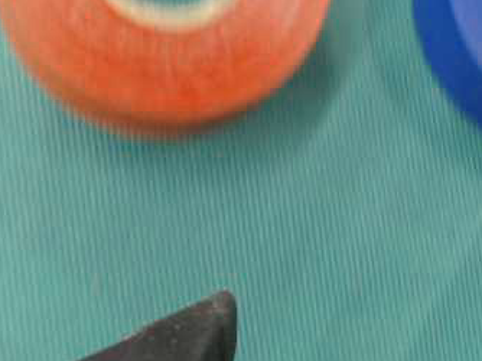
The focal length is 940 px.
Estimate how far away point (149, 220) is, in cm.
21.1
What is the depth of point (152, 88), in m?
0.196
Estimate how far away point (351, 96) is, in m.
0.226
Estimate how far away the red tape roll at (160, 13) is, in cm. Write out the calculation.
Actual size ≈ 6.7 cm
Edges: (5, 30), (319, 30)
Size in the image = 319 − 5 = 314 px
Depth = focal length × actual size ÷ size in the image = 940 × 6.7 ÷ 314 = 20.1 cm
